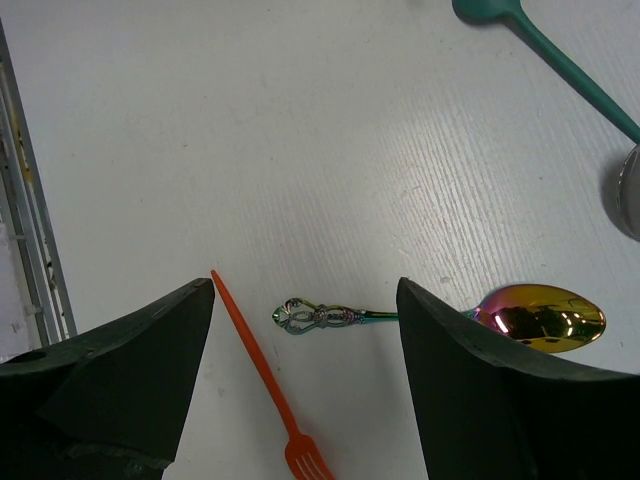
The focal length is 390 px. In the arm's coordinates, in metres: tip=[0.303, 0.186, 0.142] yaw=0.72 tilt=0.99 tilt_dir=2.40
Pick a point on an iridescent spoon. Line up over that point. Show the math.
Iridescent spoon: pixel (550, 319)
Going straight down, the gripper lands at: (341, 286)
Error right in the picture ≈ 0.127 m
Error up in the picture ≈ -0.018 m
Picture right, in the arm's axes = (cos(yaw), sin(yaw)) = (cos(0.72), sin(0.72)) = (0.752, 0.659)
Picture up, in the arm's axes = (-sin(yaw), cos(yaw)) = (-0.659, 0.752)
Move = error right * picture right + error up * picture up = 0.127 * (0.752, 0.659) + (-0.018) * (-0.659, 0.752) = (0.107, 0.070) m
New position = tip + move = (0.303, 0.186) + (0.107, 0.070) = (0.410, 0.256) m
Distance to move = sqrt(0.107^2 + 0.070^2) = 0.128 m
Already lined up (within 0.02 m)? 0.128 >= 0.02, so no
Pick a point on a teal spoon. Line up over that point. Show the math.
Teal spoon: pixel (603, 105)
Going straight down, the gripper lands at: (341, 286)
Error right in the picture ≈ 0.170 m
Error up in the picture ≈ 0.118 m
Picture right, in the arm's axes = (cos(yaw), sin(yaw)) = (cos(0.72), sin(0.72)) = (0.752, 0.659)
Picture up, in the arm's axes = (-sin(yaw), cos(yaw)) = (-0.659, 0.752)
Move = error right * picture right + error up * picture up = 0.170 * (0.752, 0.659) + 0.118 * (-0.659, 0.752) = (0.050, 0.201) m
New position = tip + move = (0.303, 0.186) + (0.050, 0.201) = (0.353, 0.387) m
Distance to move = sqrt(0.050^2 + 0.201^2) = 0.207 m
Already lined up (within 0.02 m)? 0.207 >= 0.02, so no
